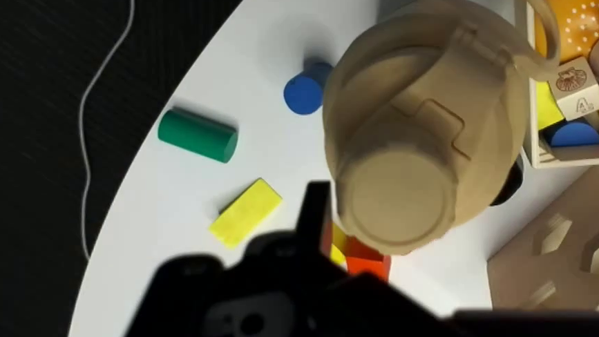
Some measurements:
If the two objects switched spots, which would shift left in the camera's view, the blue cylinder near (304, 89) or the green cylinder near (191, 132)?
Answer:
the blue cylinder
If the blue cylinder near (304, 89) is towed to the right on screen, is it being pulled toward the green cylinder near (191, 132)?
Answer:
no
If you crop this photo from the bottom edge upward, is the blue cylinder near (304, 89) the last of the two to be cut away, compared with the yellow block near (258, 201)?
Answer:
yes
